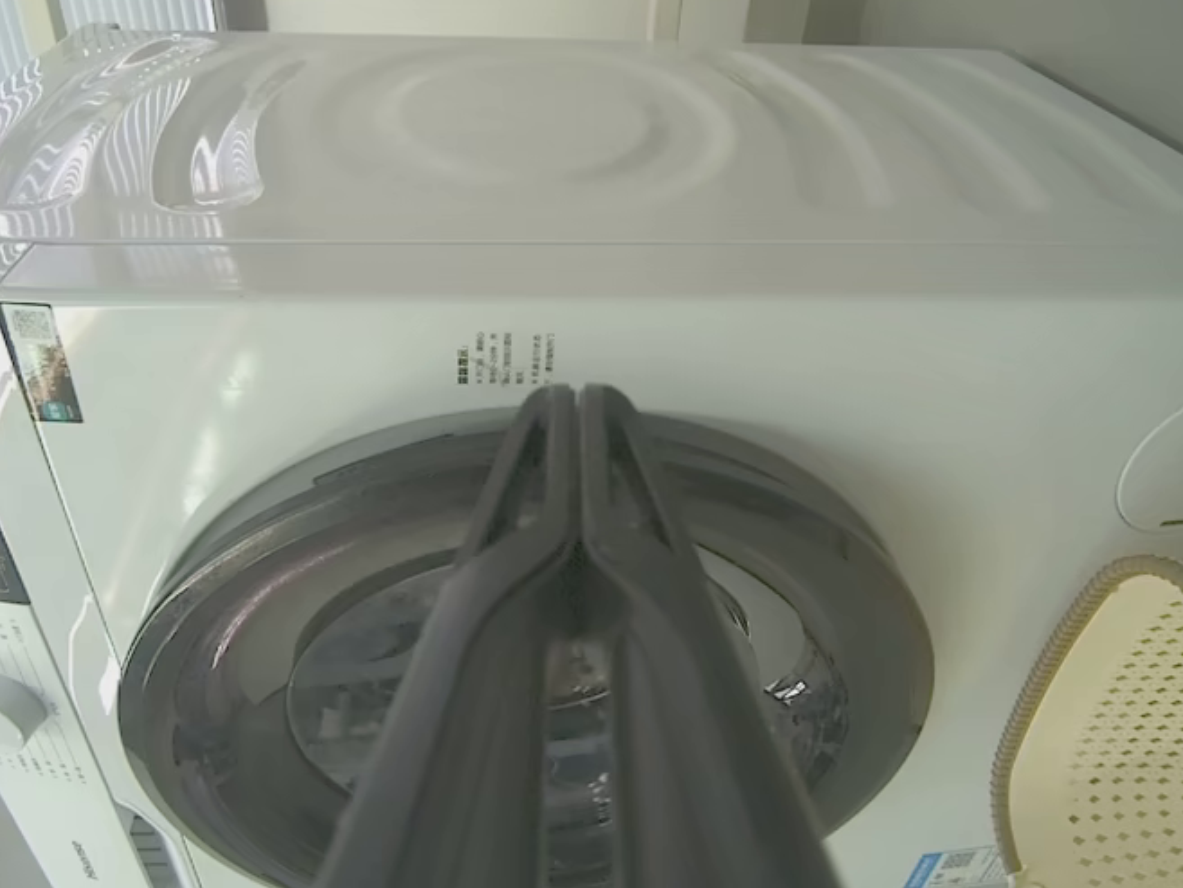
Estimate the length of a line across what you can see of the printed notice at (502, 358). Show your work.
Actual size ~ 4.8 cm
Edges: (456, 358), (555, 358)
Size in pixels = 555 - 456 = 99 px
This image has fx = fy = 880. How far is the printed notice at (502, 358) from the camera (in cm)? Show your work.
Depth = focal length * actual size / size in pixels = 880 * 4.8 / 99 = 42.7 cm
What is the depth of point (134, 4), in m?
1.273
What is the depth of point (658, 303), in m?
0.421
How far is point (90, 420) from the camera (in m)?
0.438
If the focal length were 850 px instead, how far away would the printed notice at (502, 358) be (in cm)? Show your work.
Depth = focal length * actual size / size in pixels = 850 * 4.8 / 99 = 41.2 cm
